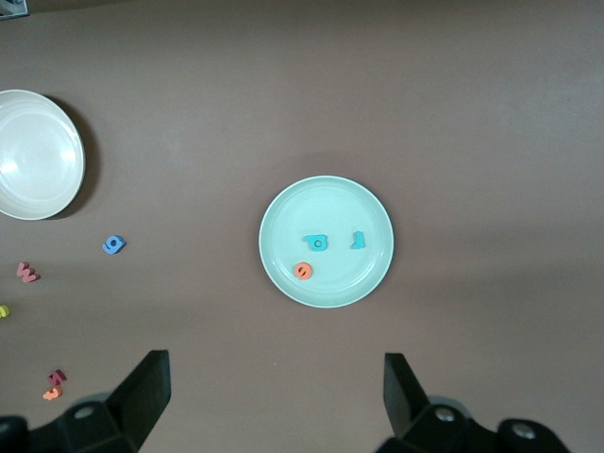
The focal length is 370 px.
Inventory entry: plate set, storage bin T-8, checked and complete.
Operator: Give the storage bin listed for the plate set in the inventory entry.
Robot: The plate set is listed in storage bin T-8.
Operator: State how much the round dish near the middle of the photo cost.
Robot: I can't tell what the dish cost from the photo.
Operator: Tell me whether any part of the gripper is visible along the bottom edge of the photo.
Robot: Yes, black gripper parts are visible along the bottom edge.
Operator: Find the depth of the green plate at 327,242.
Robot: 0.560 metres or so.
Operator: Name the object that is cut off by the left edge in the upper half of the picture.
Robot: It is a white plate.
